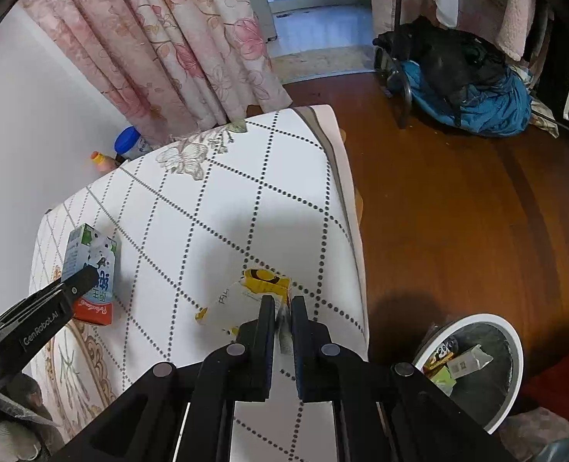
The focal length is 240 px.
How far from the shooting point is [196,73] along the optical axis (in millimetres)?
633

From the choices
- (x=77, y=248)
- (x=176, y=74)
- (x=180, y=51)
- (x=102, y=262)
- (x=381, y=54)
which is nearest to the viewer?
(x=77, y=248)

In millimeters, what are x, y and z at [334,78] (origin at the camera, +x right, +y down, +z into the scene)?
(218, -662, 864)

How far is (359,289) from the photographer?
0.535 feet

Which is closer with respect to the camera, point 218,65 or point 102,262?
point 102,262

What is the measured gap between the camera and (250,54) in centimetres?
61.0

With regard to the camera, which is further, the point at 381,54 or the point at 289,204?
the point at 381,54

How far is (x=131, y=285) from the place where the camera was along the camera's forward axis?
0.630 feet

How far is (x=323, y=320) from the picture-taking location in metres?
0.15

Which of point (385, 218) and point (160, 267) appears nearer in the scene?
point (160, 267)

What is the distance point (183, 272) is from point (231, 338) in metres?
0.07

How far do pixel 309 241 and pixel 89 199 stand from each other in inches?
12.66

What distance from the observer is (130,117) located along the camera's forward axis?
25.88 inches

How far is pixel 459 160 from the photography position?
622 millimetres

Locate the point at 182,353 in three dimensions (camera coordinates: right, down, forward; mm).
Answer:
(-82, 97, 160)

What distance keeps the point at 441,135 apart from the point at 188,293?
0.90 m

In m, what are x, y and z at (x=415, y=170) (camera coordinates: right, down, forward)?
(0.406, -0.192, 0.644)

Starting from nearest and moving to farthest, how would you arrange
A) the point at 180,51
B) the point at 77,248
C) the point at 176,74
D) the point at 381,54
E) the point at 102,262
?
1. the point at 77,248
2. the point at 102,262
3. the point at 180,51
4. the point at 176,74
5. the point at 381,54

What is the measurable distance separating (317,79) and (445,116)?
1.824 feet

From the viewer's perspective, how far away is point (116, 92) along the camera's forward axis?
1.784ft

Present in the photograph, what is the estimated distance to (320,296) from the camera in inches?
6.14

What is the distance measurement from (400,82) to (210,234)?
857mm

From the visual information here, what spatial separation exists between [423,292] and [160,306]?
23.08 inches
